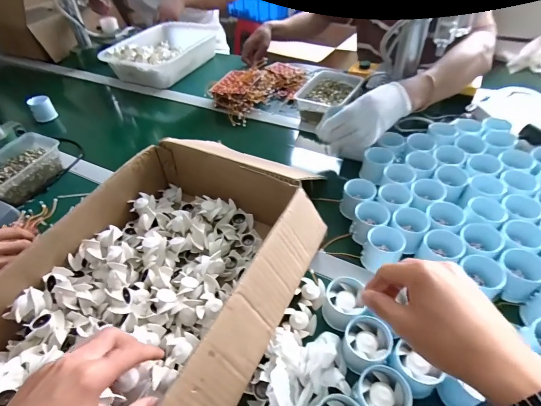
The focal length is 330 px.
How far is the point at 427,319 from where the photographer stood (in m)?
0.279

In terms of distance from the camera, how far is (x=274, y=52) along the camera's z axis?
1983 mm

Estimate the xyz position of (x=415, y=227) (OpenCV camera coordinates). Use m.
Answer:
(0.228, 0.038, 0.527)

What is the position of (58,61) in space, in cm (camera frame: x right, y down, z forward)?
(-82.1, -54.6, 121.4)

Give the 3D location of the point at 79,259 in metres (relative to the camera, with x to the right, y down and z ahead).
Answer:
(-0.284, 0.084, 0.468)

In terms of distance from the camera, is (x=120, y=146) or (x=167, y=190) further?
(x=120, y=146)

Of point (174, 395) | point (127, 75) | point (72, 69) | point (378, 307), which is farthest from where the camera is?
point (72, 69)

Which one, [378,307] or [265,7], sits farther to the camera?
[265,7]

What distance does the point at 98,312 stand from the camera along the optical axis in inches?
17.27

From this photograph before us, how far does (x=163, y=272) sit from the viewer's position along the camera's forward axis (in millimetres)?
448

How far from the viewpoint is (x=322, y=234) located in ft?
1.598

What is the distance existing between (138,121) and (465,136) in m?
1.196

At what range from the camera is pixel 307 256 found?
0.456 m

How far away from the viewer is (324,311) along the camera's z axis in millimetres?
456

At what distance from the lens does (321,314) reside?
45.6 centimetres

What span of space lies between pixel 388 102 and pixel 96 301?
579 millimetres

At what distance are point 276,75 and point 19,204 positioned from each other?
0.707 meters

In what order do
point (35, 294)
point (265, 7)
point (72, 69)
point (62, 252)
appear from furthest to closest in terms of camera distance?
point (265, 7)
point (72, 69)
point (62, 252)
point (35, 294)

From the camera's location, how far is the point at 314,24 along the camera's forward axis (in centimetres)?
120.9

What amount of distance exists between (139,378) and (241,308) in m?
0.136

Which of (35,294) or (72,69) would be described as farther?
(72,69)

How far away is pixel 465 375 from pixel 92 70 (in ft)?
4.554

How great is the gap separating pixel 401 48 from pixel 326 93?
21.8 cm
